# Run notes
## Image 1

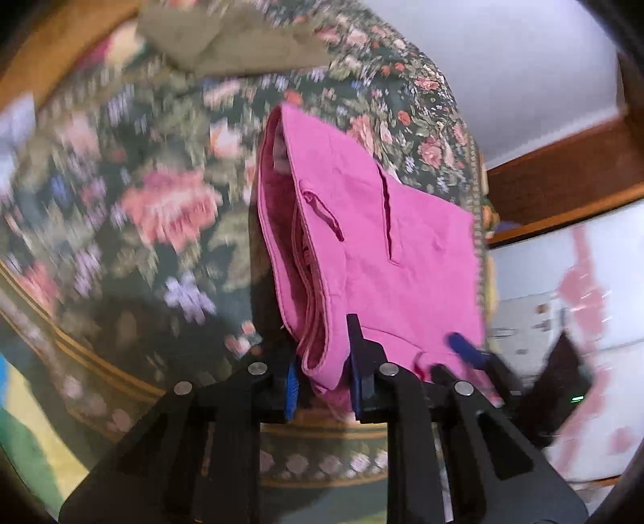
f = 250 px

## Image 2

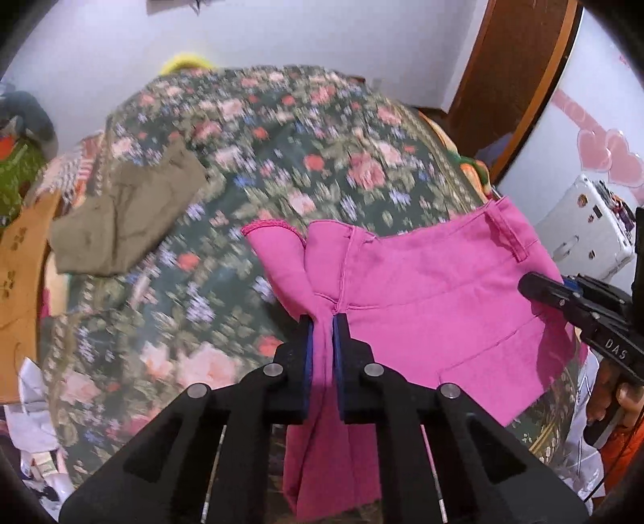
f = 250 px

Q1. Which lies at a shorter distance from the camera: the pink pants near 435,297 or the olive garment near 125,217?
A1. pink pants

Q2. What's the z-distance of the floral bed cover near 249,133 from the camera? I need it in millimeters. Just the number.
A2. 292

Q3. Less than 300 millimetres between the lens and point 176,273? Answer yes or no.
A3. yes

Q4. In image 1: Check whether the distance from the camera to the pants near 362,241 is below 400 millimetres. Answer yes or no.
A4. yes

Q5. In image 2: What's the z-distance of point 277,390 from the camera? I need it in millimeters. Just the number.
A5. 71

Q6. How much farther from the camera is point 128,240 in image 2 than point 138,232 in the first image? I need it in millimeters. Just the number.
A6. 167

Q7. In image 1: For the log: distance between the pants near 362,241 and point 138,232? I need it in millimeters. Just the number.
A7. 153

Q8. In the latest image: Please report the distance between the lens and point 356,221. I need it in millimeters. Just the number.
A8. 282

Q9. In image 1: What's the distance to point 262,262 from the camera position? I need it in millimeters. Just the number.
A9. 146

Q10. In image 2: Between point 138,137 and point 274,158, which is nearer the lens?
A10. point 274,158

